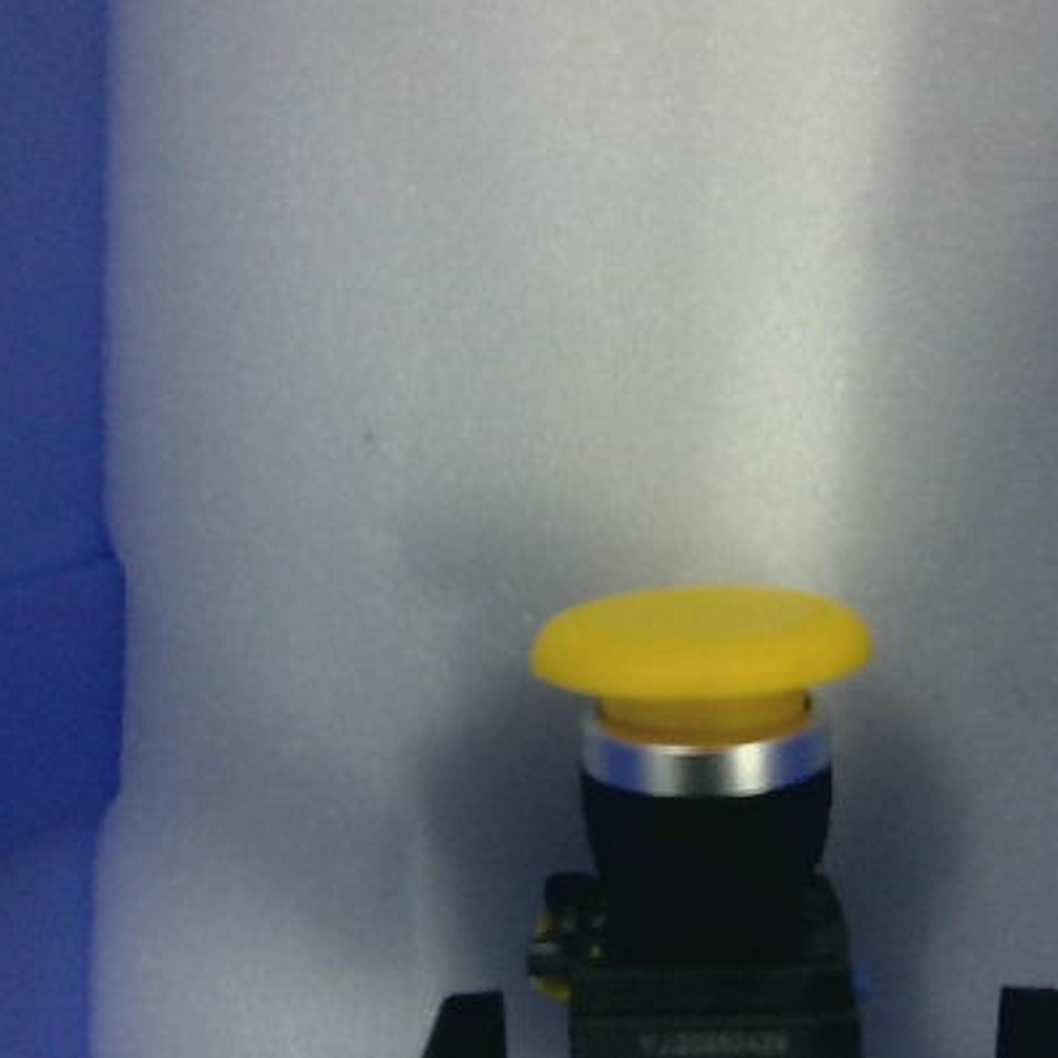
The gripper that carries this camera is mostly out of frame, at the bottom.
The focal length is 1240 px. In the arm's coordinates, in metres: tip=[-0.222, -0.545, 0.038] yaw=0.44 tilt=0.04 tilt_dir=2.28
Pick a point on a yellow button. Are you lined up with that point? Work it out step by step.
Yellow button: at (696, 662)
Going straight down, the gripper lands at: (749, 1053)
Error right in the picture ≈ -0.006 m
Error up in the picture ≈ 0.054 m
Picture right, in the arm's axes = (cos(yaw), sin(yaw)) = (cos(0.44), sin(0.44)) = (0.905, 0.426)
Picture up, in the arm's axes = (-sin(yaw), cos(yaw)) = (-0.426, 0.905)
Move = error right * picture right + error up * picture up = -0.006 * (0.905, 0.426) + 0.054 * (-0.426, 0.905) = (-0.028, 0.046) m
New position = tip + move = (-0.222, -0.545) + (-0.028, 0.046) = (-0.250, -0.499) m
Distance to move = sqrt((-0.028)^2 + 0.046^2) = 0.054 m
Lined up (within 0.02 m)? 0.054 >= 0.02, so no
